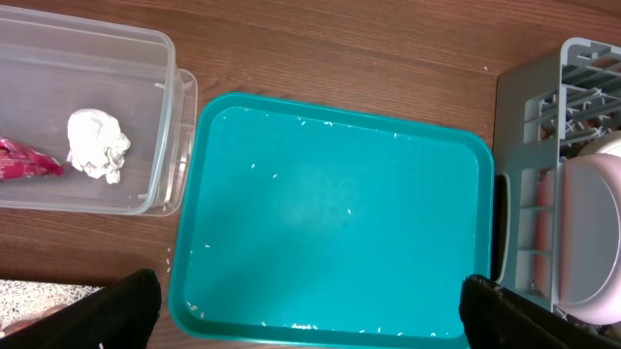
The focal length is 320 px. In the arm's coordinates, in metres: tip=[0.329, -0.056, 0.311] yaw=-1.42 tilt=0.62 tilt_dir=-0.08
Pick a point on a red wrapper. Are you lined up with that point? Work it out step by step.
Red wrapper: at (24, 163)
Going straight down, the gripper lands at: (269, 235)
Error right in the image ≈ -0.270 m
Error up in the image ≈ 0.076 m
Image right, in the arm's axes = (cos(yaw), sin(yaw)) = (cos(-1.42), sin(-1.42)) = (0.150, -0.989)
Image up, in the arm's axes = (-sin(yaw), cos(yaw)) = (0.989, 0.150)
Move = error right × image right + error up × image up = -0.270 × (0.150, -0.989) + 0.076 × (0.989, 0.150) = (0.035, 0.278) m
New position = tip + move = (0.329, -0.056) + (0.035, 0.278) = (0.364, 0.222) m
Length of the move = √(0.035² + 0.278²) = 0.280 m
Lined up (within 0.02 m)? 0.280 ≥ 0.02, so no
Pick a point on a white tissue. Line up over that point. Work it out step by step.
White tissue: at (100, 143)
Going straight down, the gripper lands at: (269, 235)
Error right in the image ≈ -0.192 m
Error up in the image ≈ 0.100 m
Image right, in the arm's axes = (cos(yaw), sin(yaw)) = (cos(-1.42), sin(-1.42)) = (0.150, -0.989)
Image up, in the arm's axes = (-sin(yaw), cos(yaw)) = (0.989, 0.150)
Move = error right × image right + error up × image up = -0.192 × (0.150, -0.989) + 0.100 × (0.989, 0.150) = (0.070, 0.205) m
New position = tip + move = (0.329, -0.056) + (0.070, 0.205) = (0.399, 0.149) m
Length of the move = √(0.070² + 0.205²) = 0.217 m
Lined up before moving (within 0.02 m)? 0.217 ≥ 0.02, so no
